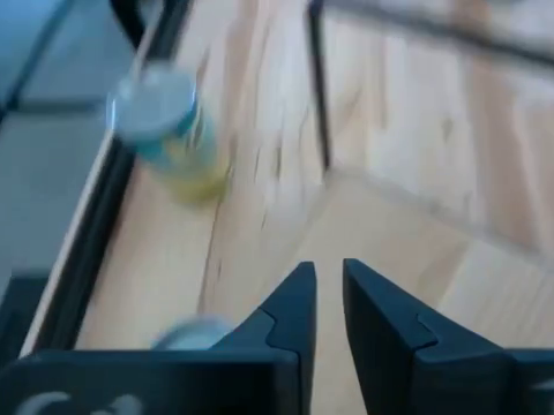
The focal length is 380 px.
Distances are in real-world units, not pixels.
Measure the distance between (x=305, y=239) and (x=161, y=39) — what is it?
328 millimetres

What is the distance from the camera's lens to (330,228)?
262mm

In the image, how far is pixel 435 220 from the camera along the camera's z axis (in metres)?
0.252

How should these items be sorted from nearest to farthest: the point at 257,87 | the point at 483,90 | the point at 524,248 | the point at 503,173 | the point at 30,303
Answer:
1. the point at 524,248
2. the point at 503,173
3. the point at 483,90
4. the point at 257,87
5. the point at 30,303

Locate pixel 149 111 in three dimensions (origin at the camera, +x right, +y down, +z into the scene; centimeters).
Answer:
(-9.1, -6.9, 27.2)

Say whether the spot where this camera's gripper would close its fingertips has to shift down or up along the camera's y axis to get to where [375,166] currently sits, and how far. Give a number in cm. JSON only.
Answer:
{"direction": "up", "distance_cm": 5.7}

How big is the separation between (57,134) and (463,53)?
5.676 ft

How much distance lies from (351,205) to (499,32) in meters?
0.280

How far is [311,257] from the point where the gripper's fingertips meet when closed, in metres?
0.147

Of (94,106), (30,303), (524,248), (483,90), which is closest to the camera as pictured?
(524,248)

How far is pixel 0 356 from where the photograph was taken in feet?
1.926

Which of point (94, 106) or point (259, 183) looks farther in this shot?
point (94, 106)

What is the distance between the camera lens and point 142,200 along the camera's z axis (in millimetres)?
358

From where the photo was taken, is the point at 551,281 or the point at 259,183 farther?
the point at 259,183

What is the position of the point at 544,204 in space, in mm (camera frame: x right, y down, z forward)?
(213, -2, 288)

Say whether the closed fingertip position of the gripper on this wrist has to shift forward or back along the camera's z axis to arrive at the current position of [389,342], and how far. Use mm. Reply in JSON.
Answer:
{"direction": "back", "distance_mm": 42}

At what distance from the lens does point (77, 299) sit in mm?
310

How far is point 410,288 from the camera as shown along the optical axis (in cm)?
23.4

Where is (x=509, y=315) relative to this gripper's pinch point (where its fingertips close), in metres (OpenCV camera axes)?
(0.125, 0.044, 0.107)

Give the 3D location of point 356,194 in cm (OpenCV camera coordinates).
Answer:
(5.8, -1.0, 27.0)

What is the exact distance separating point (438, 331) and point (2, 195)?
6.116ft

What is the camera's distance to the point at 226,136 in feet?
1.237

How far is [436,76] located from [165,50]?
306 millimetres

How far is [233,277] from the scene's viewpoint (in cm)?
30.6

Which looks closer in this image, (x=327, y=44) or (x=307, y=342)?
(x=307, y=342)

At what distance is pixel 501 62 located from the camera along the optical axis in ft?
1.187

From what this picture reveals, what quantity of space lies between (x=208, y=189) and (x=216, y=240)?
0.150 feet
